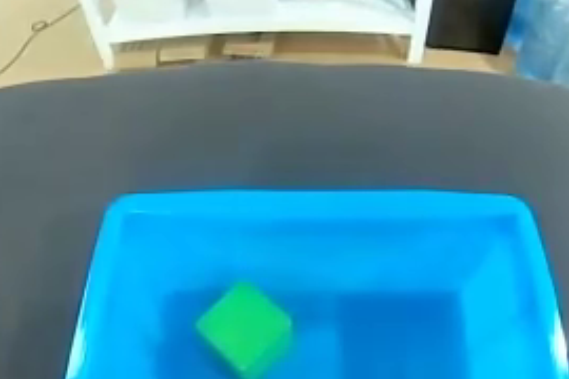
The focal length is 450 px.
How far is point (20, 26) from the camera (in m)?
1.770
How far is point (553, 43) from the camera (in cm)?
102.8
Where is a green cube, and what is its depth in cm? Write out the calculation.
Pixel: (245, 325)
Endpoints: (222, 355), (274, 303)
Apparent size = √((274 − 222)² + (355 − 303)²) = 74 px
Physical size ≈ 3.1 cm
Depth = focal length × physical size ÷ apparent size = 450 × 3.1 ÷ 74 = 18.9 cm
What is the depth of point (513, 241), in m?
0.154
